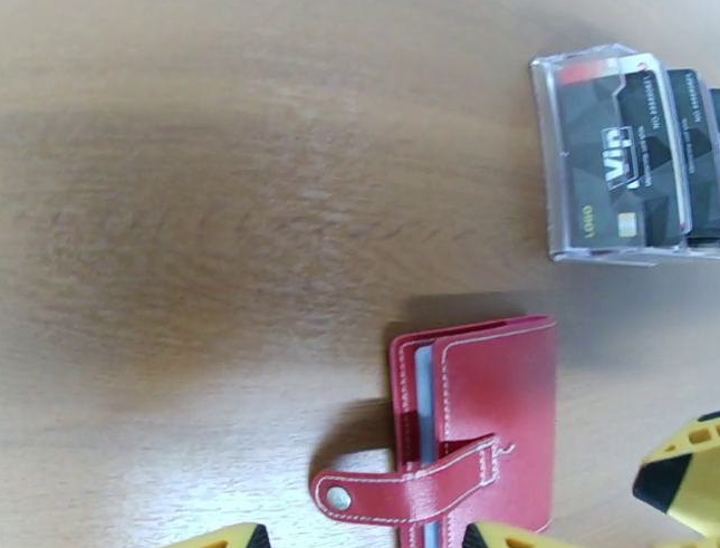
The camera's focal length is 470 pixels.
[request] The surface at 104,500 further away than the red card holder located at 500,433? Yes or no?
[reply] No
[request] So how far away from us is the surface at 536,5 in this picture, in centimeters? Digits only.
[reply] 21.3
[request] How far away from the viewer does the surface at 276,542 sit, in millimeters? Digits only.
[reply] 157
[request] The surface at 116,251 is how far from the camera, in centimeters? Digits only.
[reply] 14.2
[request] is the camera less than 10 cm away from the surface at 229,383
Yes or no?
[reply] No
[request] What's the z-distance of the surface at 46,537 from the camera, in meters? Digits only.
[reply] 0.124
